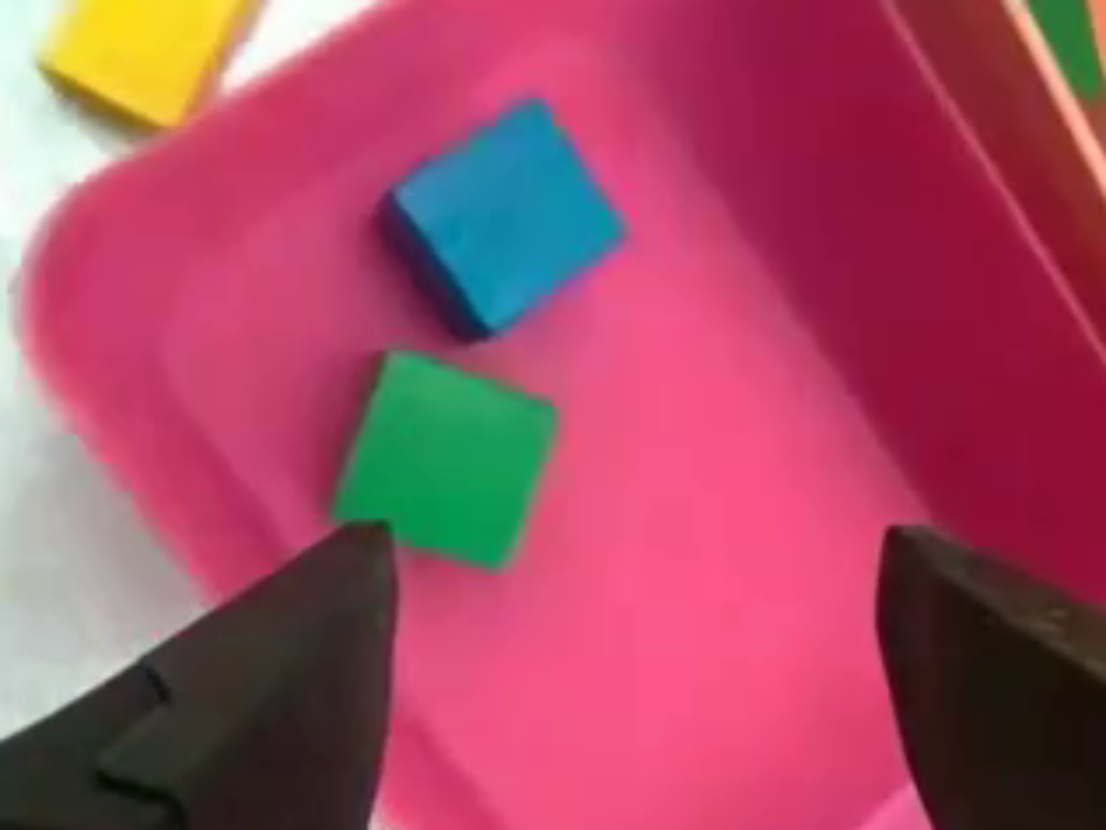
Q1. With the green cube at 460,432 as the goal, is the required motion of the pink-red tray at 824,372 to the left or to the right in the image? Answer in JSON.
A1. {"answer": "left"}

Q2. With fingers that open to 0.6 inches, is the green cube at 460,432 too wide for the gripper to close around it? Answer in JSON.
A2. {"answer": true}

